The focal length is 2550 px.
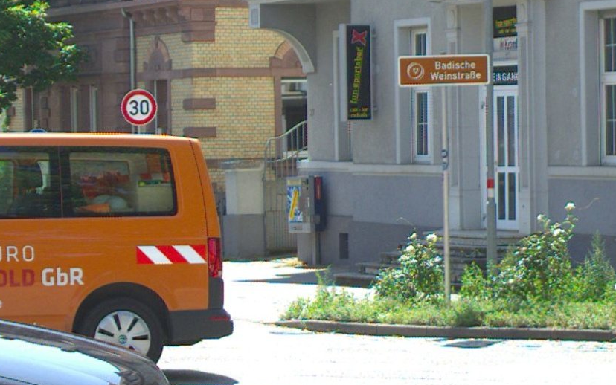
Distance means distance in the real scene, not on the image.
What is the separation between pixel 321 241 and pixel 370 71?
620cm

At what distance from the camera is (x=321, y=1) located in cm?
4568

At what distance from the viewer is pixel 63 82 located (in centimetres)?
5570

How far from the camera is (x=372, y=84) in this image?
42095 mm

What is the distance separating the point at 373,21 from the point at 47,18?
43.9 ft

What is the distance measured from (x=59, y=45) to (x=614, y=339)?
32.6m

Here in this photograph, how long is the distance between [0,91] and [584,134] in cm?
2109

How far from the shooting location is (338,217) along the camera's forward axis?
4630 centimetres

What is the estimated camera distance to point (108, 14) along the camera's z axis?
188 ft

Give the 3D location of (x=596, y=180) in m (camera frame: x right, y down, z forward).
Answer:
(4.16, -0.17, 36.98)

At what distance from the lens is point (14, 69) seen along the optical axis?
55696 mm

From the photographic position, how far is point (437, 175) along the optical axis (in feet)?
135

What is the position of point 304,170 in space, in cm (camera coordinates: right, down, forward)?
(-8, -46, 5358)

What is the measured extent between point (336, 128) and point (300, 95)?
6.67 m

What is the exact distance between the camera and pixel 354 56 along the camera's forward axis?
4635 cm

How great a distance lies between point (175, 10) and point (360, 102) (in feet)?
30.3

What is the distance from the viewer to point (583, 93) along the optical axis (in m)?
37.3

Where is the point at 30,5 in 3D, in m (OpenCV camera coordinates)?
(-5.95, -4.00, 54.69)
